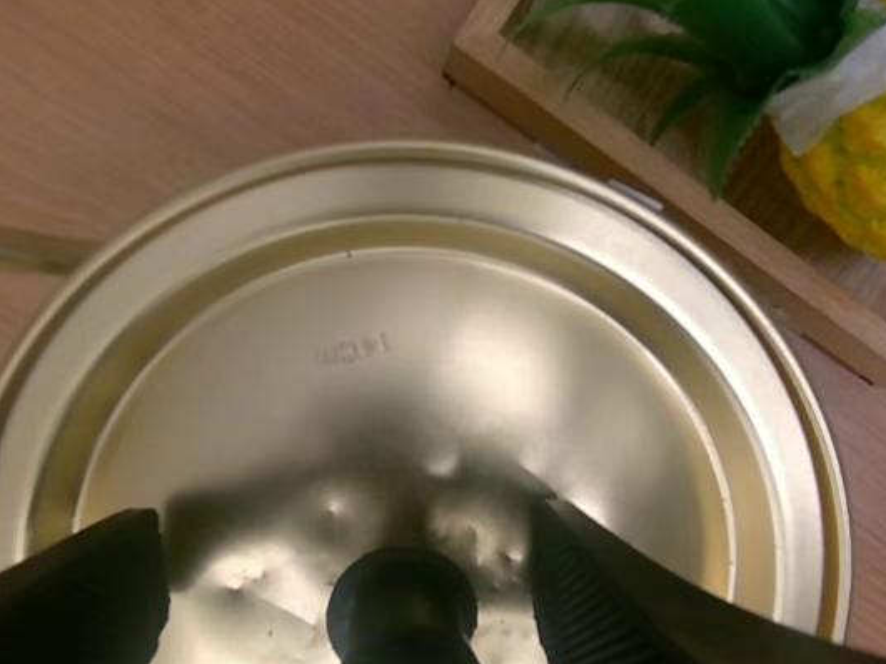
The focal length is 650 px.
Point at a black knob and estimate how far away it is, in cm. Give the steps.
Location: (401, 649)
Edge pixels: (339, 658), (470, 645)
Size in pixels = √((470 − 339)² + (658 − 645)²) = 132 px
Actual size ≈ 2.2 cm
Distance = focal length × actual size / size in pixels = 650 × 2.2 / 132 = 10.8 cm
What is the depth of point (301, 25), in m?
0.173
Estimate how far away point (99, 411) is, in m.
0.125
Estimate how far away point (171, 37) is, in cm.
17.2
